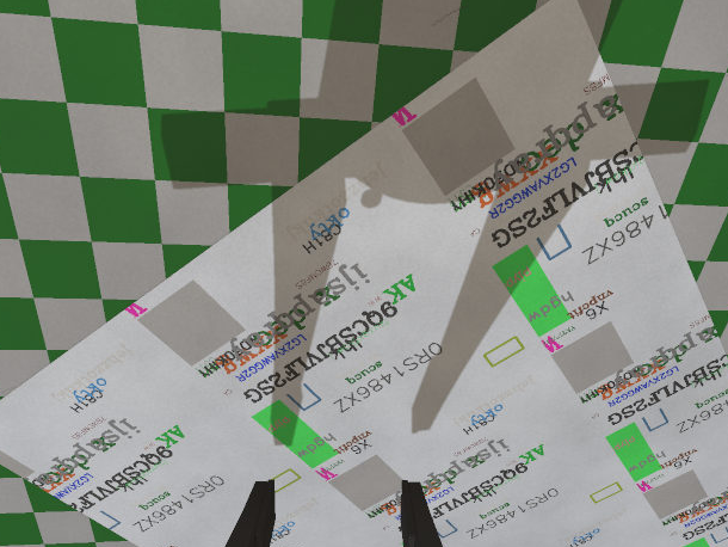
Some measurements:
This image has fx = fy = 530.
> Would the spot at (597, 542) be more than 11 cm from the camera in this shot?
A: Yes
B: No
A
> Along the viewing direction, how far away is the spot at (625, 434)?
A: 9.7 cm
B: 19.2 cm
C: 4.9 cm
B
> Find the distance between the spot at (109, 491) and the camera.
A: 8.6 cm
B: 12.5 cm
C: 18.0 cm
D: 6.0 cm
C
